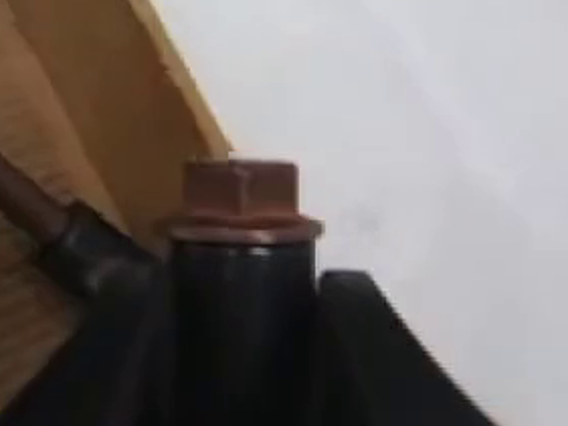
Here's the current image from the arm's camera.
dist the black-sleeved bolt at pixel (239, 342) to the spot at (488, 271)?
approximately 9.0 inches

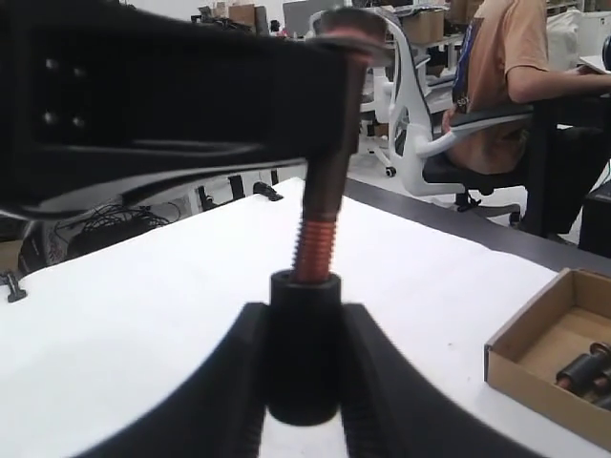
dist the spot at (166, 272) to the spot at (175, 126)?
approximately 21.7 inches

